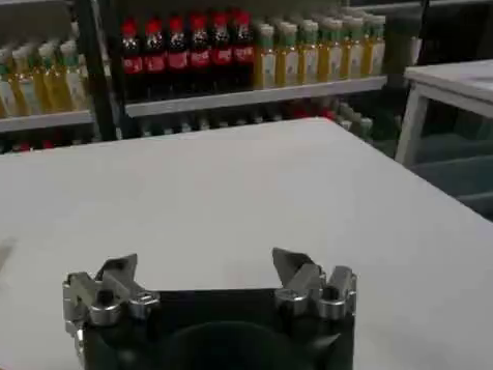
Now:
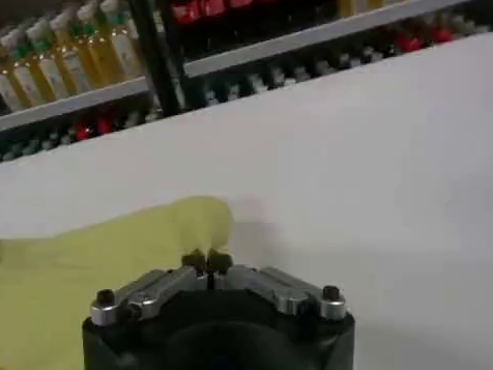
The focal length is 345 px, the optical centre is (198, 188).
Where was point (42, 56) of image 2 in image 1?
[0, 79]
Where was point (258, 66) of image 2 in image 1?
[188, 116]
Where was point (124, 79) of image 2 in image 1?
[72, 109]
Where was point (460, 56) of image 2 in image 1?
[299, 129]
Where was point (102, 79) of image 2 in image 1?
[52, 106]
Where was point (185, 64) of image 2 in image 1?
[127, 106]
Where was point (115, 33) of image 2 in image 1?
[69, 71]
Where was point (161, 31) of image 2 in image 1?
[108, 76]
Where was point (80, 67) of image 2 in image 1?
[33, 94]
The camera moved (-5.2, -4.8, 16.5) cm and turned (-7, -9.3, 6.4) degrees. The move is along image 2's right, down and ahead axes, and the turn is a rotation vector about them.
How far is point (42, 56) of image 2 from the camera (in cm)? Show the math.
Match in image 1: (0, 79)
Lens distortion: small
Without the rotation = (0, 79) rotated by (7, 9.3, -6.4) degrees = (50, 61)
Parallax in x = 50 - 42 = 8 px, too small to triangulate
Depth ≈ 93.4 cm
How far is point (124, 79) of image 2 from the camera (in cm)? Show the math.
Match in image 1: (72, 109)
Lens distortion: small
Without the rotation = (72, 109) rotated by (7, 9.3, -6.4) degrees = (119, 80)
Parallax in x = 119 - 124 = -5 px, too small to triangulate
Depth ≈ 96.7 cm
